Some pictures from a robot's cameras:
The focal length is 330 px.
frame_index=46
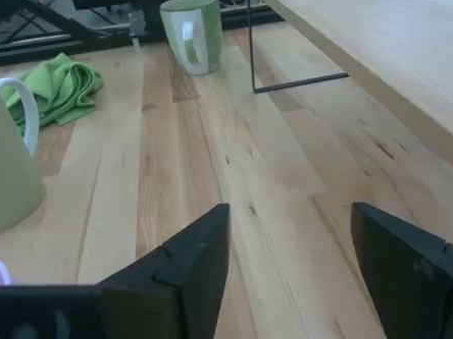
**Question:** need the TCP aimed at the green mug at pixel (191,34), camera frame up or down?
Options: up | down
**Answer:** up

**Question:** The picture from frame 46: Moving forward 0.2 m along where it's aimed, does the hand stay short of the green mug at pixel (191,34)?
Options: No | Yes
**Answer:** Yes

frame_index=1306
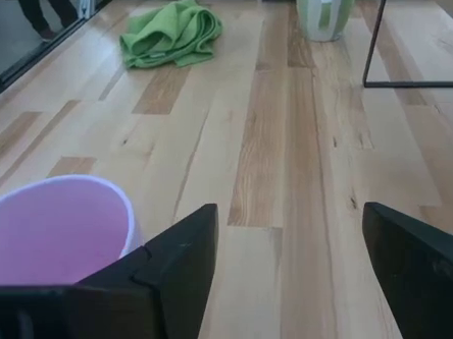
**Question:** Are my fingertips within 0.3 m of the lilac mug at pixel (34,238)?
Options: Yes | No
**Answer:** Yes

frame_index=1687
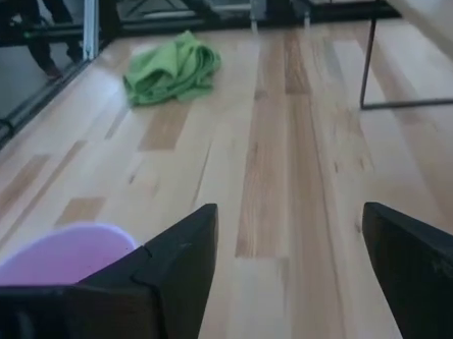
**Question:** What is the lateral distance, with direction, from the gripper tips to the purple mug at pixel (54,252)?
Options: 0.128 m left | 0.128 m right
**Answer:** 0.128 m left

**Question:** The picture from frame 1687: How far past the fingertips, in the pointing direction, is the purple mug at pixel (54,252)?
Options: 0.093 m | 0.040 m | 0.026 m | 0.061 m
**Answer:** 0.061 m

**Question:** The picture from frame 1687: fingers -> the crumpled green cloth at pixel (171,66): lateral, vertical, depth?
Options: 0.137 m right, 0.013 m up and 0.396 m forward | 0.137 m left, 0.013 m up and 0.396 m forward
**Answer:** 0.137 m left, 0.013 m up and 0.396 m forward

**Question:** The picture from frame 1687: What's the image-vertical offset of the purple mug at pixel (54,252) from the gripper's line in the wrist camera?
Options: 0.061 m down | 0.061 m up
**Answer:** 0.061 m down

